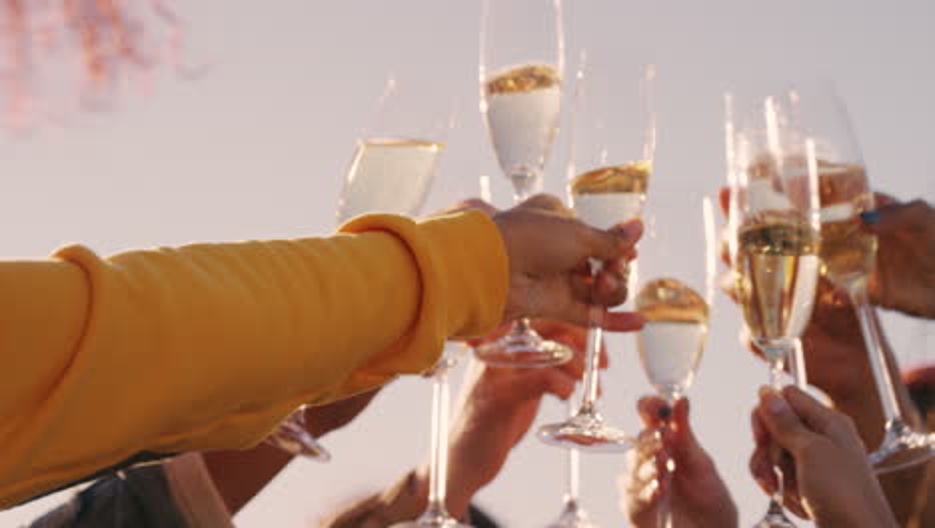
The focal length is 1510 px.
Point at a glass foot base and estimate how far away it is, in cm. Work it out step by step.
Pixel: (586, 435)
Edges: (540, 431), (634, 441)
Size in the image = √((634 − 540)² + (441 − 431)²) = 95 px
Actual size ≈ 5.4 cm
Distance = focal length × actual size / size in the image = 1510 × 5.4 / 95 = 85.8 cm
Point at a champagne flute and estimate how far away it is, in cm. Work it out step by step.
Pixel: (604, 207)
Edges: (588, 447), (608, 63)
Size in the image = √((608 − 588)² + (447 − 63)²) = 385 px
Actual size ≈ 24.0 cm
Distance = focal length × actual size / size in the image = 1510 × 24.0 / 385 = 94.1 cm
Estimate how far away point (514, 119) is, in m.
0.969
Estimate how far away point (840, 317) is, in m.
1.132
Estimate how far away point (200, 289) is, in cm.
64.3
